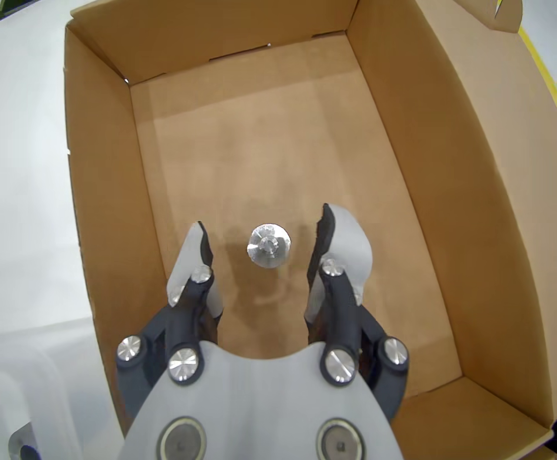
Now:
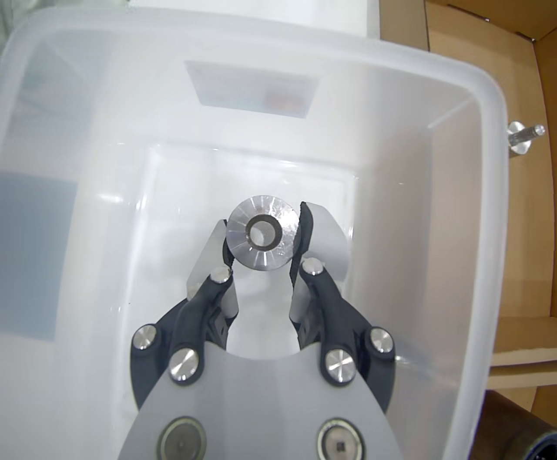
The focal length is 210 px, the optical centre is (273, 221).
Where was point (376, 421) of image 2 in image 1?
on the gripper
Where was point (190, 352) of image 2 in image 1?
on the gripper
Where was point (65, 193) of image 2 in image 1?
out of view
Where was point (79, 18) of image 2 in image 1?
out of view
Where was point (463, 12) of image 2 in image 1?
[235, 57]
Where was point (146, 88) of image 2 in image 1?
out of view
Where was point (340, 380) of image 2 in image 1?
on the gripper
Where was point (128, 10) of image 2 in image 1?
out of view
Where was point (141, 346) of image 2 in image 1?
on the gripper
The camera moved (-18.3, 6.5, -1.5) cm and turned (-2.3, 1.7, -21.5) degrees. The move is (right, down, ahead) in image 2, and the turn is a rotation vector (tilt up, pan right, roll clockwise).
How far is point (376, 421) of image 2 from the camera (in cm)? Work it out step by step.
In image 1: it moves with the camera, so can't triangulate
Depth by eye ≈ 4.7 cm
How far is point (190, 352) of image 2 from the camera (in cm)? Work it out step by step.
In image 1: it moves with the camera, so can't triangulate
Depth by eye ≈ 5.8 cm
